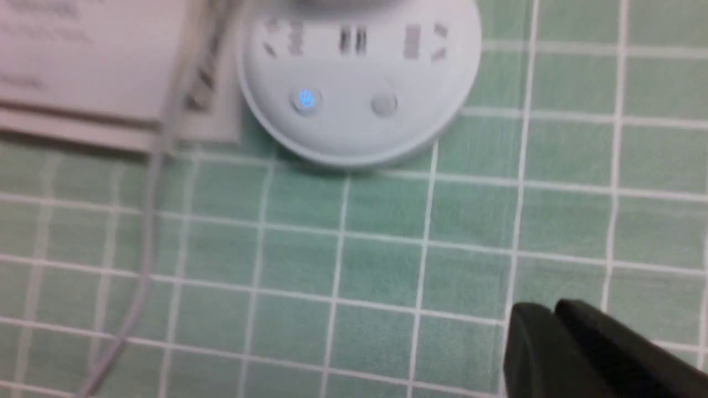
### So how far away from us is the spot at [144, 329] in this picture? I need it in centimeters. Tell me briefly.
The spot at [144, 329] sits 30.2 centimeters from the camera.

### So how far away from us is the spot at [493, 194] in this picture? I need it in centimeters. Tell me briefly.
The spot at [493, 194] sits 28.2 centimeters from the camera.

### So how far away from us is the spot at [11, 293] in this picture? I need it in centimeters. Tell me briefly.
The spot at [11, 293] sits 31.6 centimeters from the camera.

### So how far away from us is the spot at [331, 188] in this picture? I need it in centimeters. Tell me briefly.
The spot at [331, 188] sits 29.4 centimeters from the camera.

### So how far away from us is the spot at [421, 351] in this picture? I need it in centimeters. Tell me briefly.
The spot at [421, 351] sits 28.0 centimeters from the camera.

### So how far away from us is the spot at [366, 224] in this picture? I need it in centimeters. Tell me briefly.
The spot at [366, 224] sits 28.9 centimeters from the camera.

